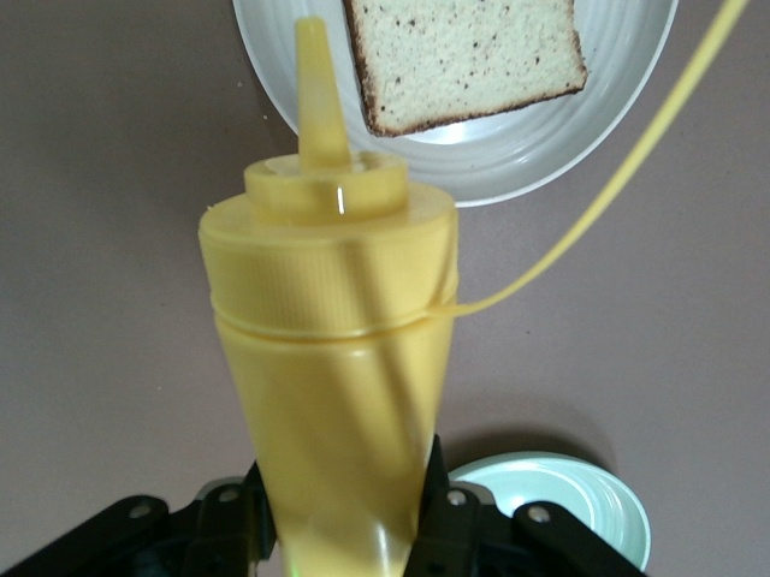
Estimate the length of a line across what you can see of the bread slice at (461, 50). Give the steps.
Physical size ≈ 10.5 cm
Edges: (357, 70), (574, 29)
Size in pixels = √((574 − 357)² + (70 − 29)²) = 221 px
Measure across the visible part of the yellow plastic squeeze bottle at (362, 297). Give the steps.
Physical size ≈ 5.7 cm
Edges: (212, 297), (454, 297)
Size in pixels = 454 − 212 = 242 px
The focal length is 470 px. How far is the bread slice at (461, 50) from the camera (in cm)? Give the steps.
Distance = focal length × physical size ÷ size in pixels = 470 × 10.5 ÷ 221 = 22.3 cm
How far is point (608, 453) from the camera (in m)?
0.333
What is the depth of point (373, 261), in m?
0.093
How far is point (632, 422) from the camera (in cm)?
32.6
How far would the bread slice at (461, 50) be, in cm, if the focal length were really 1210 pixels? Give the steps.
Distance = focal length × physical size ÷ size in pixels = 1210 × 10.5 ÷ 221 = 57.5 cm
